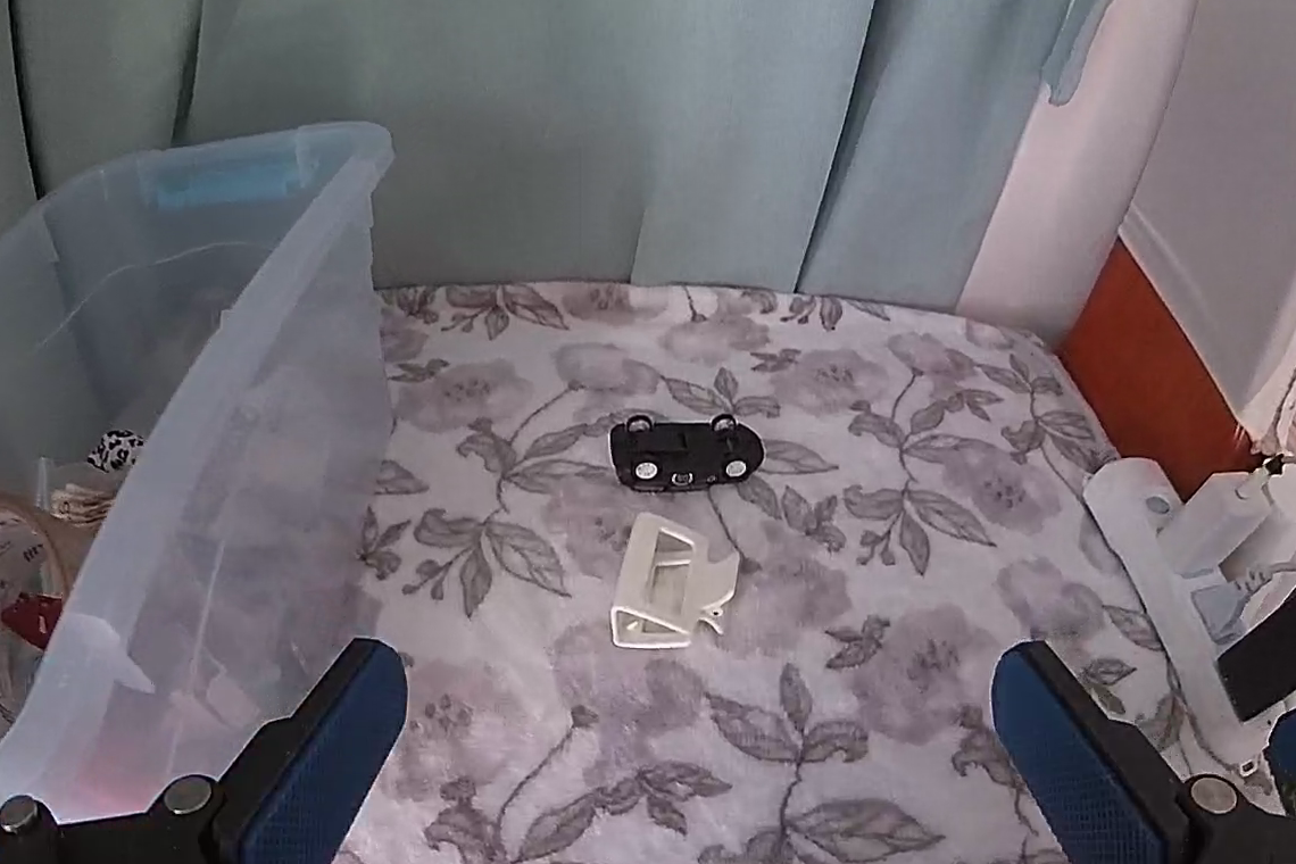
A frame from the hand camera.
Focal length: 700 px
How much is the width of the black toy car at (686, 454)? 3.4 cm
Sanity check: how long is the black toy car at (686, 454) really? 7.3 cm
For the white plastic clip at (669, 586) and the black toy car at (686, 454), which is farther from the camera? The black toy car
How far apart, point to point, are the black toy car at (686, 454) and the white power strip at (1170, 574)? 25.4 cm
